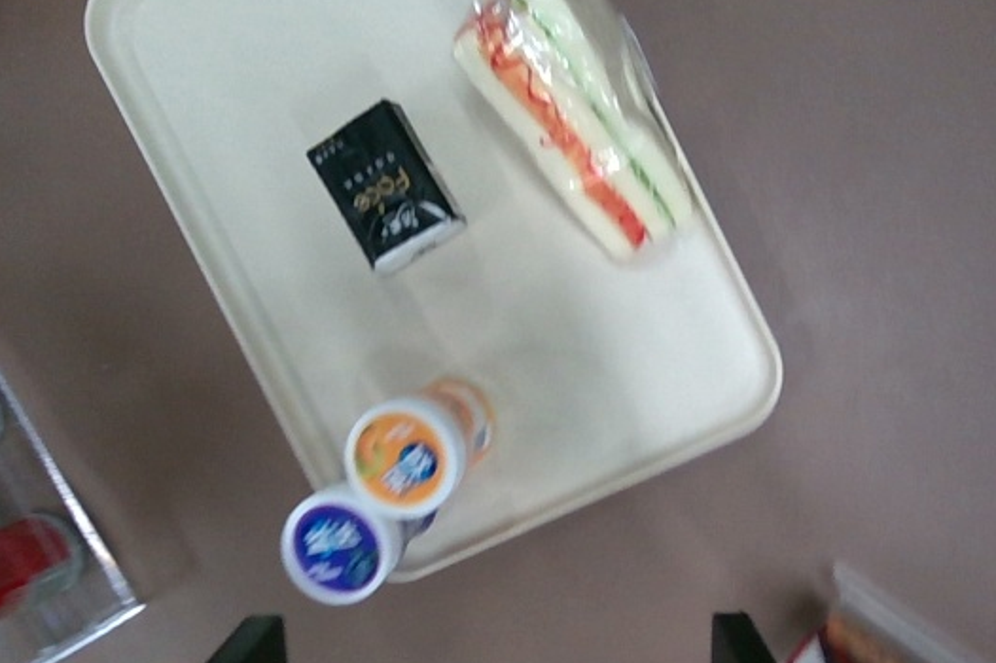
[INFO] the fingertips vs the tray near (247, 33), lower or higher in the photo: lower
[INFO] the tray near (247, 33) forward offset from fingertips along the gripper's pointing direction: 0.277 metres
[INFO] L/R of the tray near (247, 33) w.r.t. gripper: left
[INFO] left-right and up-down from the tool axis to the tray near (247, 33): left by 0.162 metres, up by 0.208 metres
